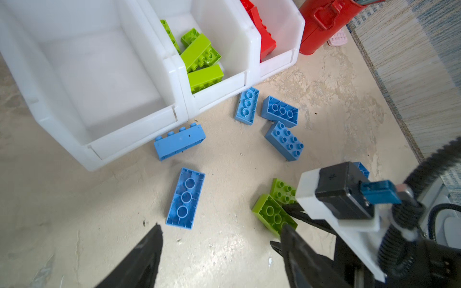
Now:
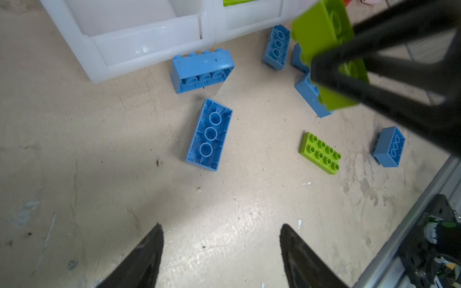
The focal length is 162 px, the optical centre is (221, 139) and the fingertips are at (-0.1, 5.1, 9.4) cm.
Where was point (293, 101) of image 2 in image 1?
[263, 150]
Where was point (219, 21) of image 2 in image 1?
[190, 105]
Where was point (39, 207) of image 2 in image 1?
[50, 272]
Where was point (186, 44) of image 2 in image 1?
[165, 127]
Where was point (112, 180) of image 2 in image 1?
[107, 243]
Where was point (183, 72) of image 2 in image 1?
[162, 152]
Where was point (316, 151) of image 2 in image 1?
[282, 195]
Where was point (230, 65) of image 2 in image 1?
[202, 137]
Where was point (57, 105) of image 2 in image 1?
[64, 187]
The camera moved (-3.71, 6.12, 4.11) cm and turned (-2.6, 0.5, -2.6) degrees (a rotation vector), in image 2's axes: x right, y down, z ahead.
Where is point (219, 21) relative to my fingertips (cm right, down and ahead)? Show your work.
Match in image 1: (190, 105)
Lens distortion: small
With the camera's turn undone = (190, 105) rotated by (2.6, -0.5, 2.6) degrees = (190, 96)
Disparity in y = 96 - 21 = 75 px
Pixels from centre = 96 - 139 = -43 px
Depth = (focal length · move down - pixels from centre · move ahead) / disparity = (162 · 6.12 - (-43) · 4.11) / 75 = (991.44 - (-176.73)) / 75 = 1168.17 / 75 = 15.6 cm
Right of the camera ≈ -0.2 cm
Down from the camera ≈ -10.7 cm
Offset = (right, down, depth) - fingertips = (-0.2, -10.7, 15.6) - (-0.1, 5.1, 9.4) = (-0.1, -15.8, 6.2) cm
If I closed now, would that point be between the fingertips? no
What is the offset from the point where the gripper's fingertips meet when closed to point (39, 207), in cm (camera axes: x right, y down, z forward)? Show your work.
Match in image 1: (50, 272)
Lens distortion: small, but non-square pixels can throw off triangulation
Depth ≈ 12.5 cm
Right of the camera ≈ -14.2 cm
Down from the camera ≈ 5.0 cm
Offset = (right, down, depth) - fingertips = (-14.2, 5.0, 12.5) - (-0.1, 5.1, 9.4) = (-14.1, -0.1, 3.1) cm
If I closed now, would that point be between the fingertips? no
